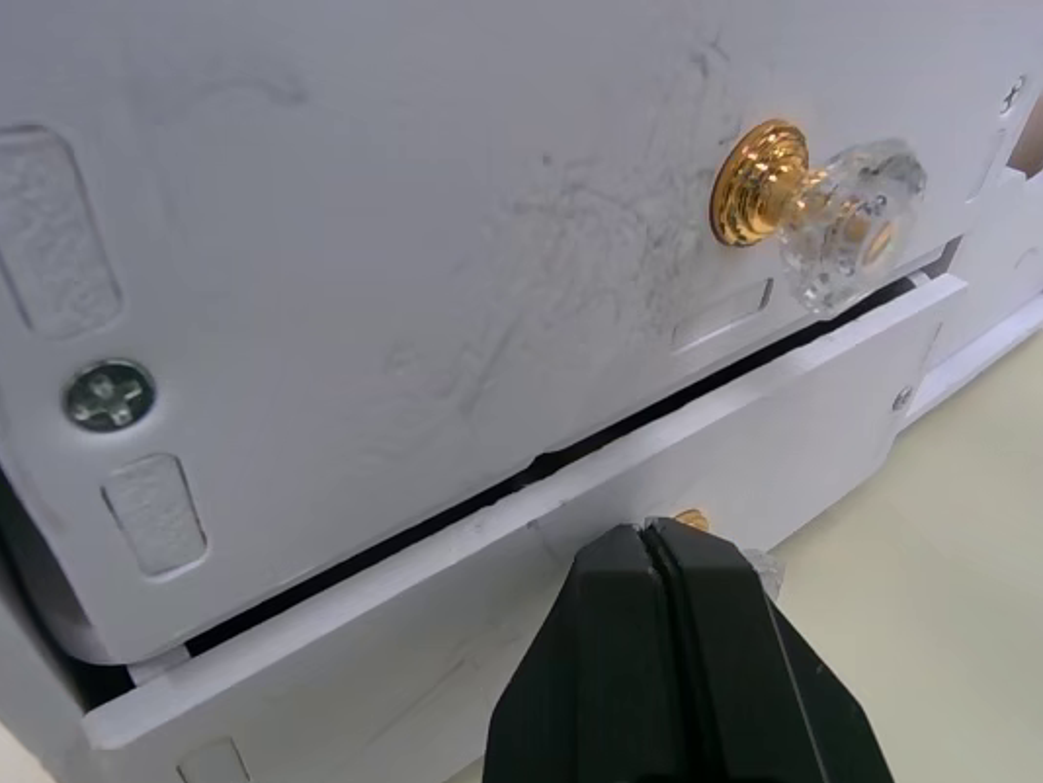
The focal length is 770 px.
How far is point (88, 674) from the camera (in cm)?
6.9
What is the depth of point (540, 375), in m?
0.077
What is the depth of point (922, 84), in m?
0.093
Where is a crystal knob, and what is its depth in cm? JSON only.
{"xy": [840, 215], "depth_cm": 7.5}
